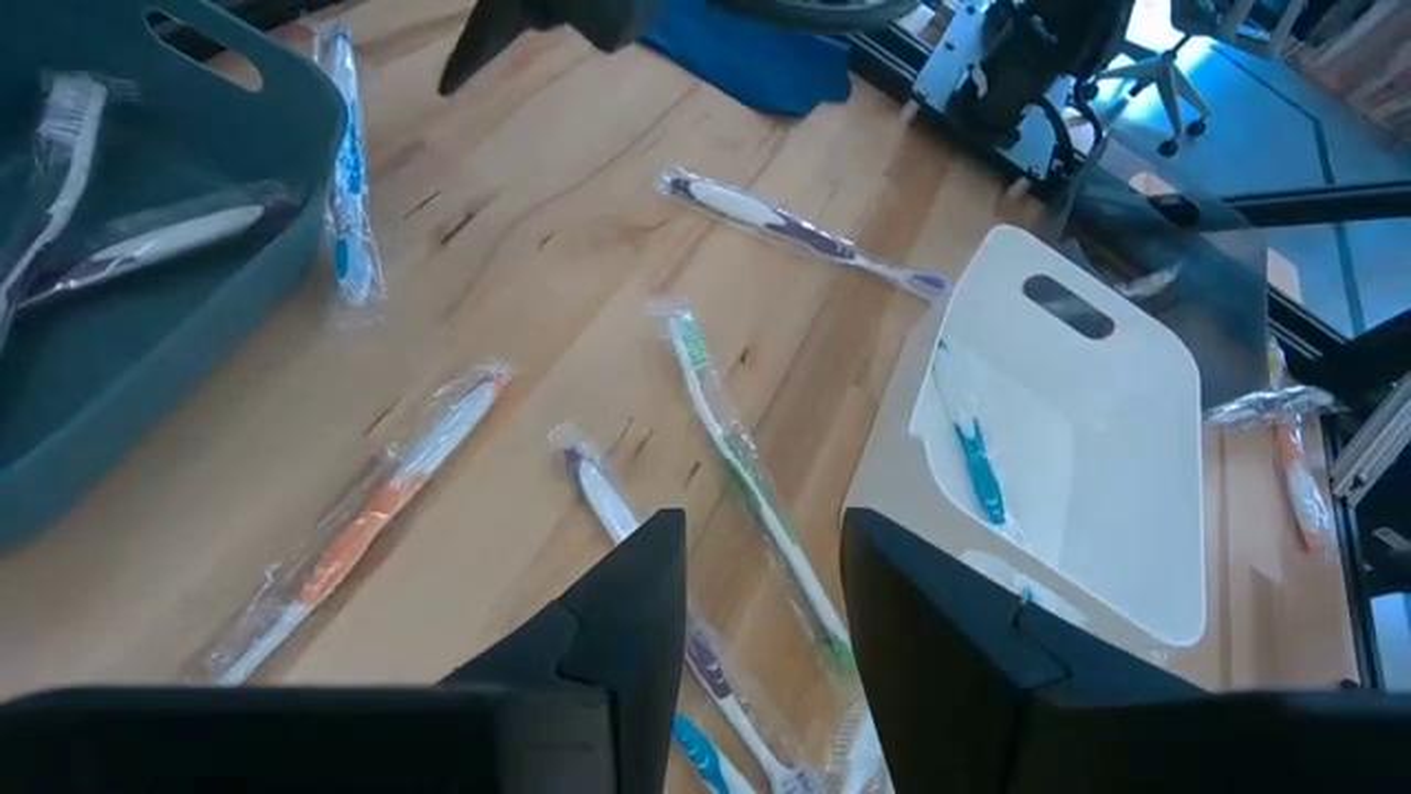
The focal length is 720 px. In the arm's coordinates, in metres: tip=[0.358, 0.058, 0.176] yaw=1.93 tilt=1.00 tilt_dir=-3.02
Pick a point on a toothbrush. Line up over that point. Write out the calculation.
Toothbrush: at (708, 195)
Where the gripper would land: (560, 737)
Gap right in the image ≈ 0.048 m
Gap up in the image ≈ 0.297 m
Image right, in the arm's axes = (cos(yaw), sin(yaw)) = (cos(1.93), sin(1.93)) = (-0.352, 0.936)
Image up, in the arm's axes = (-sin(yaw), cos(yaw)) = (-0.936, -0.352)
Move = gap right * image right + gap up * image up = 0.048 * (-0.352, 0.936) + 0.297 * (-0.936, -0.352) = (-0.295, -0.060) m
New position = tip + move = (0.358, 0.058) + (-0.295, -0.060) = (0.063, -0.002) m
Distance to move = sqrt((-0.295)^2 + (-0.060)^2) = 0.301 m
Lined up before moving (within 0.02 m)? 0.301 >= 0.02, so no
